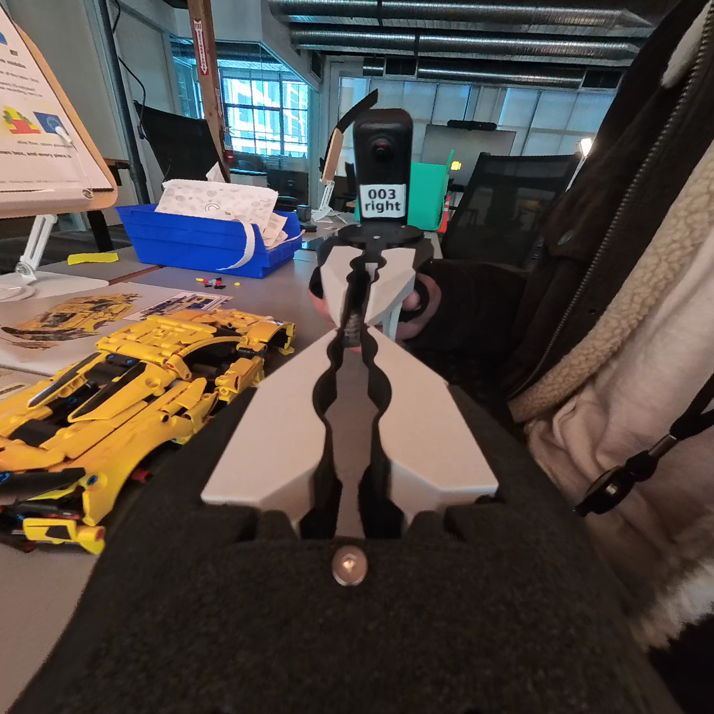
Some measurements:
- camera-to-spot at pixel (428,423) distance (cm): 8.2
- lens-to-spot at pixel (158,308) distance (cm): 43.4
- the spot at pixel (328,178)-the spot at pixel (514,463) closer to camera: spot at pixel (514,463)
- the spot at pixel (42,192) distance from viewpoint (cm): 36.6
- the spot at pixel (681,298) camera range (cm): 17.8
- the spot at pixel (481,44) observed depth (cm): 441.9
- Euclidean distance the spot at pixel (328,178) to the spot at pixel (681,298) (cm): 161.9
